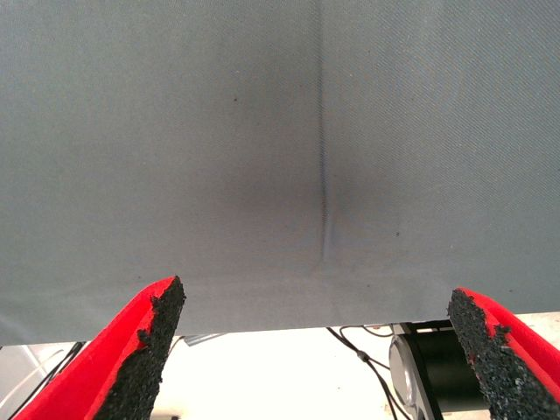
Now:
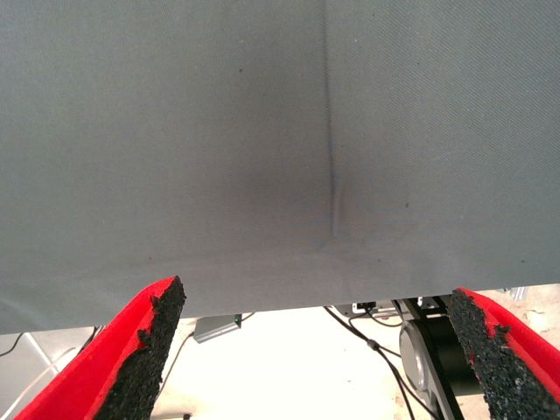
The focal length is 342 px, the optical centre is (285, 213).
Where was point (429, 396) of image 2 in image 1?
[416, 412]
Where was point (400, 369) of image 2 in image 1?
[389, 383]
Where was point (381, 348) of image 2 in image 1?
[370, 360]
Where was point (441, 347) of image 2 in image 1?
[429, 363]
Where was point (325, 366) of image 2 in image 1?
[315, 372]
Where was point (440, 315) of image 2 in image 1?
[431, 330]
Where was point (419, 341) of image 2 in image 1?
[408, 356]
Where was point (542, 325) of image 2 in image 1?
hidden
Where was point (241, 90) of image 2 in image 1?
[235, 118]
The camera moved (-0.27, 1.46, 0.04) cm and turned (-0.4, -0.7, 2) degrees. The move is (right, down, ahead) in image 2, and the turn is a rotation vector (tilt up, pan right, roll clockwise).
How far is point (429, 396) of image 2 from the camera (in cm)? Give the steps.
In image 1: (416, 412)
Lens distortion: small
Corrected for the turn = (416, 412) rotated by (0.4, 0.7, -2) degrees = (427, 405)
Disparity in y = 405 - 396 = 9 px, too small to triangulate
Estimated depth: about 50.6 cm
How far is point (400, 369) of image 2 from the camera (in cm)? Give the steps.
In image 1: (389, 383)
Lens distortion: small
Corrected for the turn = (389, 383) rotated by (0.4, 0.7, -2) degrees = (399, 377)
Disparity in y = 377 - 369 = 8 px, too small to triangulate
Estimated depth: about 70.0 cm
